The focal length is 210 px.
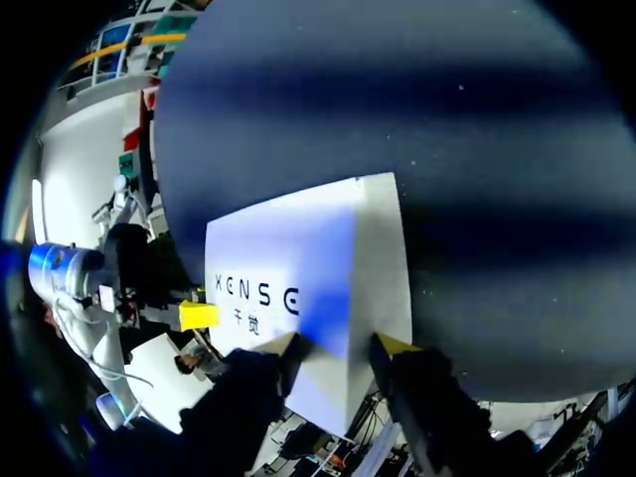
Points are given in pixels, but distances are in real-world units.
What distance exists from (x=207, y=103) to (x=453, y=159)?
0.313 meters

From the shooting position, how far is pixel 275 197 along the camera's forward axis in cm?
19.2

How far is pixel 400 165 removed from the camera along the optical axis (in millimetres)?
119

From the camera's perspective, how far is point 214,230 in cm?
19.5

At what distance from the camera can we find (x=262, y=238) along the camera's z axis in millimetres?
129

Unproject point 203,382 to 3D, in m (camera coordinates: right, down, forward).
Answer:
(-2.240, 2.223, 2.602)

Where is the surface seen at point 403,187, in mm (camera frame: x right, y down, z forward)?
(46, -43, 124)

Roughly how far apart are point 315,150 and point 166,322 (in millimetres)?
206

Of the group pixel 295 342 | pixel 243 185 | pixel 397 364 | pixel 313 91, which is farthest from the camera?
pixel 243 185

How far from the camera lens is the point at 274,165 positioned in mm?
176

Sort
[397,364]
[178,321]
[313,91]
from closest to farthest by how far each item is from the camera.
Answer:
[397,364] → [313,91] → [178,321]

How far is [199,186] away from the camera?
0.284 metres

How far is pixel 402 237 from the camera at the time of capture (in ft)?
0.418

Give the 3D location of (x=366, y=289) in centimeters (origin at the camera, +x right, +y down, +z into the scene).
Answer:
(1.6, 1.7, 9.6)

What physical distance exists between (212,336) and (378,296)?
0.661 feet

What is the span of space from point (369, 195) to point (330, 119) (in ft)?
0.260

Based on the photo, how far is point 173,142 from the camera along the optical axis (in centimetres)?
30.7

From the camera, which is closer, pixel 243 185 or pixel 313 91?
pixel 313 91

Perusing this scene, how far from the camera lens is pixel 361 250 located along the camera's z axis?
93mm

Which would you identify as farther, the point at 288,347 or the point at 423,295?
the point at 423,295

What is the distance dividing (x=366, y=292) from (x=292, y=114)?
15.1 centimetres

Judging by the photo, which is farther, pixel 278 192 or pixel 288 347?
pixel 278 192

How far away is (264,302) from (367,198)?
0.092m
